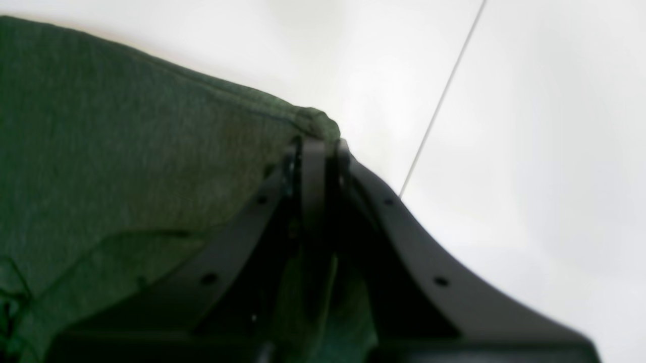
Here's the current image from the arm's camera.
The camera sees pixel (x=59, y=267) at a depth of 13 cm.
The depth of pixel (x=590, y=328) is 15 cm.
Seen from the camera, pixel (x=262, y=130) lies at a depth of 13 cm.
